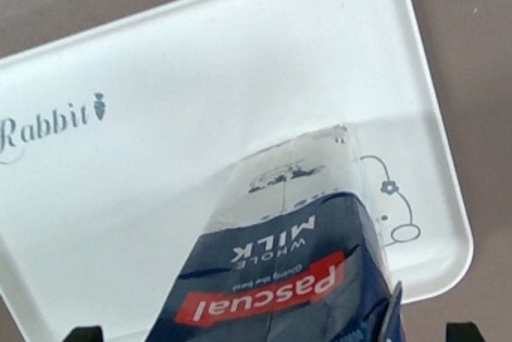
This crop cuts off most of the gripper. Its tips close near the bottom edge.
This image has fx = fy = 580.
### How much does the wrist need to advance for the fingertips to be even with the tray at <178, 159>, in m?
0.188

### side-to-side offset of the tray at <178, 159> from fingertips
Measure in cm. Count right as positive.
-6.9

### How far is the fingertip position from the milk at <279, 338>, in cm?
0.4

